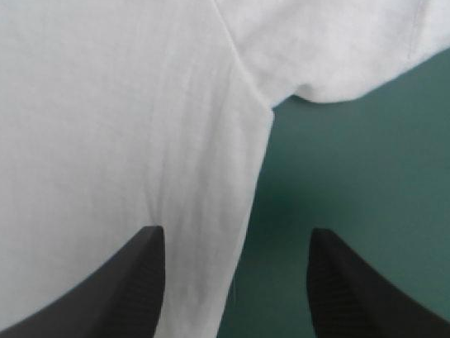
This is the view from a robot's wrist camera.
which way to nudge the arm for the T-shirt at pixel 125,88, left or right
left
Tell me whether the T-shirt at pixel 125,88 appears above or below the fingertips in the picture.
above
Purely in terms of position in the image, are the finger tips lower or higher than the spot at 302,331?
higher
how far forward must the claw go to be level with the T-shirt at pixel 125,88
4.8 cm
